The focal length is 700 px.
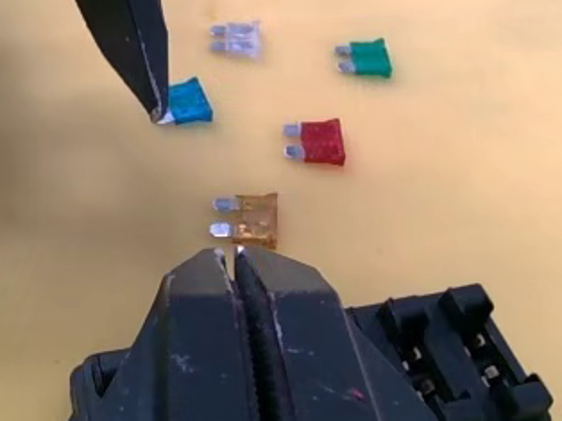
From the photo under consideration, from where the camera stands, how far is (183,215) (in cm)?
19.0

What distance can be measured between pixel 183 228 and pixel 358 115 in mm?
74

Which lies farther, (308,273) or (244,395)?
(308,273)

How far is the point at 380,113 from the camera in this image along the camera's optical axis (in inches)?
9.08

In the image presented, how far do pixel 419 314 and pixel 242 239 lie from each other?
0.181ft

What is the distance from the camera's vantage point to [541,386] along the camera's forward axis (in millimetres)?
142

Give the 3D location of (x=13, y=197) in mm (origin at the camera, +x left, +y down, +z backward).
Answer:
(73, -3, -180)

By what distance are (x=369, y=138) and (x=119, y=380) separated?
0.165 metres

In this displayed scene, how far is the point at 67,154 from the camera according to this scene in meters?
0.194

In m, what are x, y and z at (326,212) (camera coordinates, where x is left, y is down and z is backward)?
(-0.012, 0.001, -0.201)

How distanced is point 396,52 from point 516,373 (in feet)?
0.450

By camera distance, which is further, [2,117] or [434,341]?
[2,117]

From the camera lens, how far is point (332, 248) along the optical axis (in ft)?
0.634

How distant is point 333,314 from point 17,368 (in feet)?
0.332

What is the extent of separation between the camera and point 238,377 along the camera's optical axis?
0.067m

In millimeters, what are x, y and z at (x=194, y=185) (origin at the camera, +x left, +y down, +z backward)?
(25, -7, -198)

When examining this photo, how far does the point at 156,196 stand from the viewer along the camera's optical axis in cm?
19.3

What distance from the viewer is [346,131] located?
8.77 inches

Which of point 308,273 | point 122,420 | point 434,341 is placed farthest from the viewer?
point 434,341

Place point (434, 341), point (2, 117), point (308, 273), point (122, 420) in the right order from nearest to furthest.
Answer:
point (122, 420) < point (308, 273) < point (434, 341) < point (2, 117)

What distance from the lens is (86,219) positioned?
0.598 ft

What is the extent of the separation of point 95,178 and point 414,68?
0.389 ft

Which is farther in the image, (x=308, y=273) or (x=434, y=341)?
(x=434, y=341)
